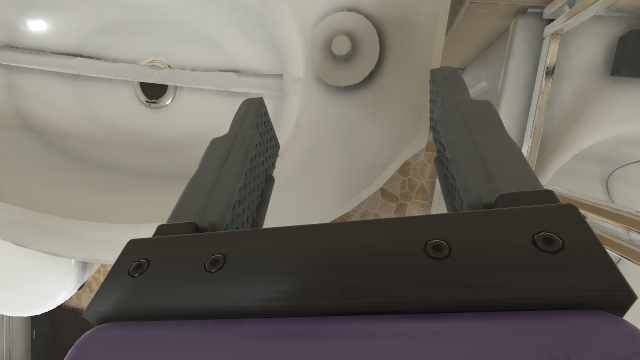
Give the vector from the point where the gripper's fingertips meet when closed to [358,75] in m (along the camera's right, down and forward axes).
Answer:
(0.011, -0.034, 0.057)

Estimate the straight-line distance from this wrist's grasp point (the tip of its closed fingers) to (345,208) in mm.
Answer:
93

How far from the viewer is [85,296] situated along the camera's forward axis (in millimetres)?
1415

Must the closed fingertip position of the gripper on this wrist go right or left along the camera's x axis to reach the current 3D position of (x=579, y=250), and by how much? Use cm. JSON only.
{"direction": "right", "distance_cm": 3.0}

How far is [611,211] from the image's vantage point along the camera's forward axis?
0.280 m

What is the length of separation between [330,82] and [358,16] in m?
0.042

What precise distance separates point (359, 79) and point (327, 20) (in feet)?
0.135

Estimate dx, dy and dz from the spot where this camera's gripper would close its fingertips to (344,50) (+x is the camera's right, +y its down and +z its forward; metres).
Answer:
(0.002, -0.045, 0.048)

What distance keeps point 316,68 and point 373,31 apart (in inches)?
1.59

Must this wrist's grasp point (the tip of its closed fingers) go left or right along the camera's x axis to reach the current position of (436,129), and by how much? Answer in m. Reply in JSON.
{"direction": "right", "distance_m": 0.034}

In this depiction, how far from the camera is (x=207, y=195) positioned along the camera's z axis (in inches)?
3.99

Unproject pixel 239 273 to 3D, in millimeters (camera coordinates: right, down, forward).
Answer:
(-16, 18, 65)

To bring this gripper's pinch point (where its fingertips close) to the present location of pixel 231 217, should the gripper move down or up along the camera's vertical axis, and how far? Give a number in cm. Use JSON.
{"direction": "down", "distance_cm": 4.2}

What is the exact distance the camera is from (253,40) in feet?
1.062

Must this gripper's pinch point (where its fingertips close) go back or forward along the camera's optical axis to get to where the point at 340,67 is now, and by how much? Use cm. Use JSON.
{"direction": "forward", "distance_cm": 5.9}

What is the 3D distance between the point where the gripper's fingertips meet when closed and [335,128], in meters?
0.071

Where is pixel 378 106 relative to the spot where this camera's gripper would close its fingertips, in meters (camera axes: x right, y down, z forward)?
(0.025, -0.016, 0.064)

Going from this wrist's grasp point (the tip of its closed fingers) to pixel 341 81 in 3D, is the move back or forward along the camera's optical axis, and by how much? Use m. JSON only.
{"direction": "forward", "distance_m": 0.060}

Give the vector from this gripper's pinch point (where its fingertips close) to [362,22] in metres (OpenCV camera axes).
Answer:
(0.013, -0.064, 0.053)

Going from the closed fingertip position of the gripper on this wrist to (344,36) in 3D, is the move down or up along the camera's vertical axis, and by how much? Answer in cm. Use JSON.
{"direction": "up", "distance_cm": 5.3}
